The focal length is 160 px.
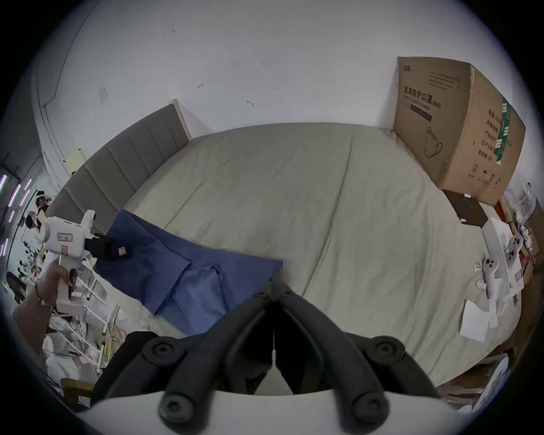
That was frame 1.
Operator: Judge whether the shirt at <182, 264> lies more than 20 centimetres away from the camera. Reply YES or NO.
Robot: YES
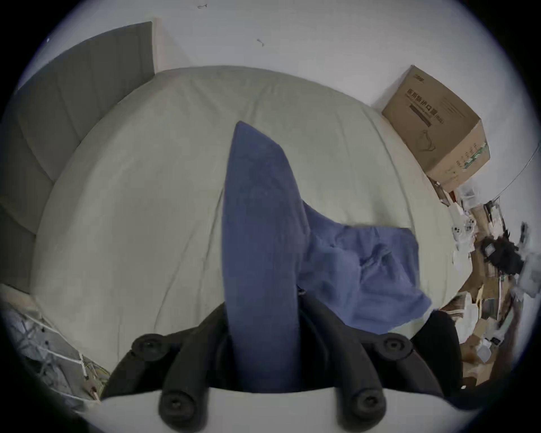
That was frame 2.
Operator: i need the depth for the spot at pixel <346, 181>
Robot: 31.5 centimetres
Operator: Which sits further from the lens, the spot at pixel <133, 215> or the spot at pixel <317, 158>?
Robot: the spot at pixel <317, 158>
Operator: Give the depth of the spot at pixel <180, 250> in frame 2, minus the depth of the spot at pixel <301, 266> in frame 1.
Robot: -11.9 centimetres
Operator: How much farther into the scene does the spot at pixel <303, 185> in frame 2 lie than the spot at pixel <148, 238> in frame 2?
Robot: 9.8 centimetres
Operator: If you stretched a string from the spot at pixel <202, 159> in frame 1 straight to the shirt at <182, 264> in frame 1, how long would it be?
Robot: 59.8 centimetres
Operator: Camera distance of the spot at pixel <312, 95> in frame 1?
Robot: 74.5 centimetres
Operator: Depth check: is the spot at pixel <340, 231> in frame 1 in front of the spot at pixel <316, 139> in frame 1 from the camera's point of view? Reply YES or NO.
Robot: YES
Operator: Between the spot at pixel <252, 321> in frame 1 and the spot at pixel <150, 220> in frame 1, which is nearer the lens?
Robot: the spot at pixel <252, 321> in frame 1
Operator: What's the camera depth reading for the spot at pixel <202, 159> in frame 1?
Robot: 73.8 centimetres
